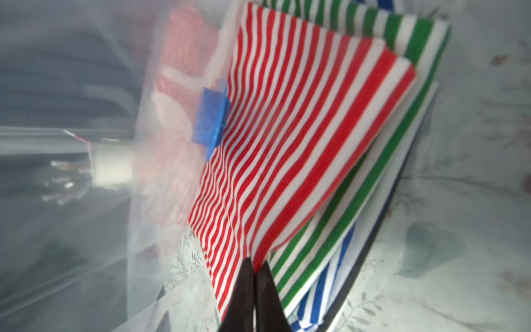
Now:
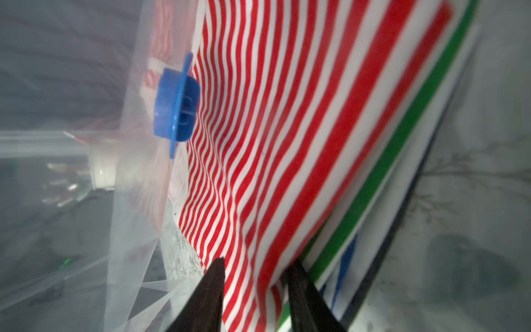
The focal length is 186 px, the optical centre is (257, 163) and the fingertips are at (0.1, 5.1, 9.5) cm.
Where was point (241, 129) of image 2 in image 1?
[249, 137]
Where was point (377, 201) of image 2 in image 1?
[371, 197]
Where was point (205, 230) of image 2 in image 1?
[211, 224]
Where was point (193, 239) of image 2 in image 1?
[200, 233]
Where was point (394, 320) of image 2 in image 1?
[382, 288]
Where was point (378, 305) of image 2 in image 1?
[370, 277]
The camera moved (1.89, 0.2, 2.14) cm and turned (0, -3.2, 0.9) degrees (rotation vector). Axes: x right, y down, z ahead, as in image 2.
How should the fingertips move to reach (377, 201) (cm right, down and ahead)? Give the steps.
Match in image 1: (371, 197)
Lens distortion: small
Corrected for the turn = (371, 197) rotated by (0, 3.2, -0.9) degrees = (386, 196)
Disparity in x = 386 - 377 = 9 px, too small to triangulate
Depth by eye ≈ 8.1 cm
Right of the camera = (x - centre x) × depth / focal length = (377 - 257) × 8.1 / 186 = 5.2 cm
Down from the camera = (y - centre y) × depth / focal length = (201 - 163) × 8.1 / 186 = 1.7 cm
From the fingertips = (right, down, depth) - fingertips = (5.2, 1.7, 8.1) - (0.1, 5.1, 9.5) = (5.1, -3.4, -1.4) cm
Is that point where the fingertips would close? no
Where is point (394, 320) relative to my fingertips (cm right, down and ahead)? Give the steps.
Match in image 1: (382, 288)
Lens distortion: small
Corrected for the turn = (382, 288) rotated by (0, 3.2, -0.9) degrees = (400, 291)
Disparity in y = 291 - 320 = -29 px
Pixels from centre = 291 - 163 = 128 px
Depth = (focal length × move down - pixels from centre × move ahead) / disparity = (186 × 0.2 - 128 × 2.14) / (-29) = (37.2 - 273.92) / (-29) = -236.72 / (-29) = 8.2 cm
Right of the camera ≈ 6.0 cm
Down from the camera ≈ 6.4 cm
From the fingertips = (right, down, depth) - fingertips = (6.0, 6.4, 8.2) - (0.1, 5.1, 9.5) = (5.9, 1.3, -1.3) cm
Is that point where the fingertips would close? no
